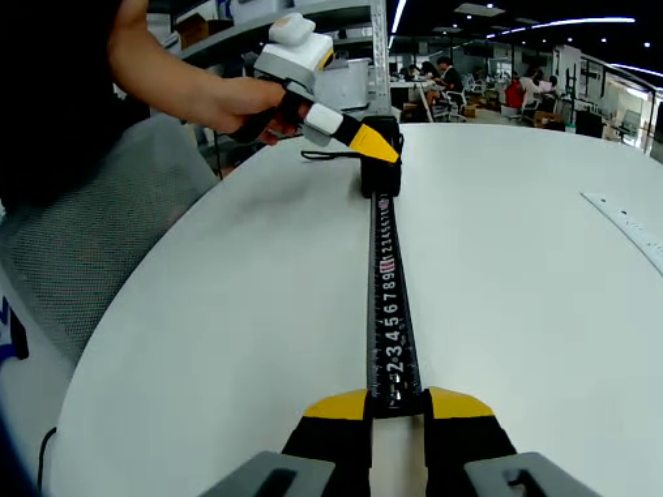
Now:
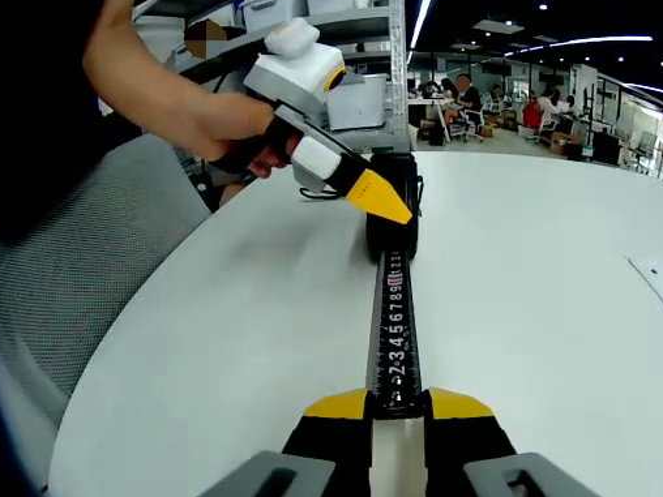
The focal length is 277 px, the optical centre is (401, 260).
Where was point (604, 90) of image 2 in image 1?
[588, 71]
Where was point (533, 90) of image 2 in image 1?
[515, 71]
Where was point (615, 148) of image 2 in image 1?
[598, 126]
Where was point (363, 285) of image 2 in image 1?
[358, 209]
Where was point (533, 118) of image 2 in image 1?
[515, 97]
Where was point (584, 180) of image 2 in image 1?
[550, 143]
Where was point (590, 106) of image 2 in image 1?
[572, 85]
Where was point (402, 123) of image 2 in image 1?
[385, 103]
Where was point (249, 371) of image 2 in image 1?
[272, 267]
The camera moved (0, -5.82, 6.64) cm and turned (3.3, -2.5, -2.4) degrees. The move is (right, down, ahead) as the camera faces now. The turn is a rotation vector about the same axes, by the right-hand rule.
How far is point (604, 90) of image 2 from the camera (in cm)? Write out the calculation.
In image 1: (588, 71)
Lens distortion: too large to triangulate
Estimated depth ≈ 388.6 cm
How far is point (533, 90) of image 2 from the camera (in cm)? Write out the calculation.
In image 1: (515, 71)
Lens distortion: too large to triangulate
Estimated depth ≈ 466.9 cm
